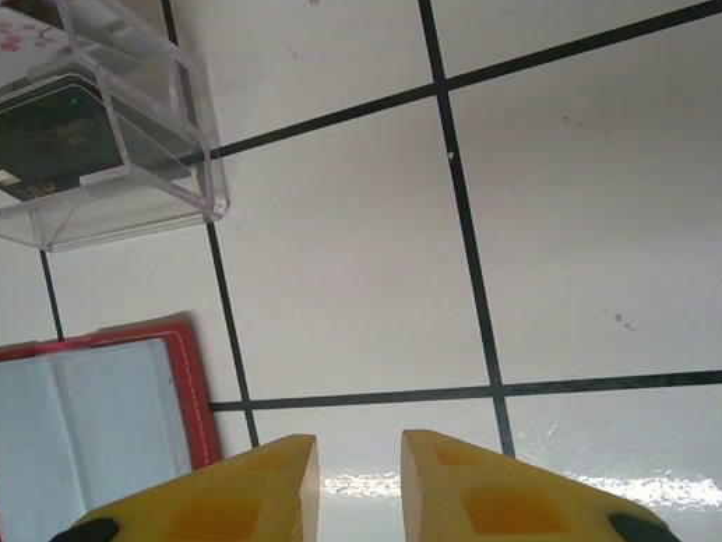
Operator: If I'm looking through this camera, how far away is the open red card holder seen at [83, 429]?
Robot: 0.24 meters
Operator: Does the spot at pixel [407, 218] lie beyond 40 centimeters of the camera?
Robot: no
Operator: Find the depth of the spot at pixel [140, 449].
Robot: 0.23 meters
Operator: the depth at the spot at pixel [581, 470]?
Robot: 0.18 meters
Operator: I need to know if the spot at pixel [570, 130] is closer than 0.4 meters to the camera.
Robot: yes
